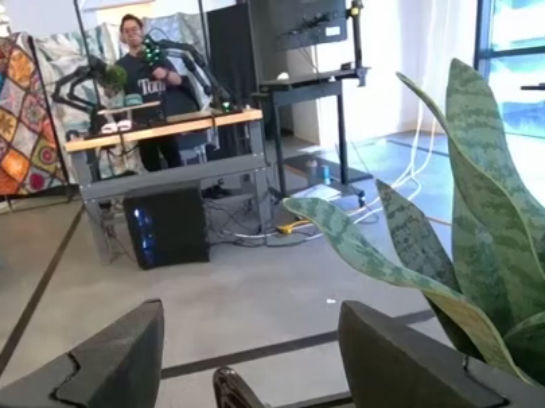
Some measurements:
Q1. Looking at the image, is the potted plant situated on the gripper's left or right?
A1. right

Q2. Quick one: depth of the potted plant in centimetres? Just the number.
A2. 16.8

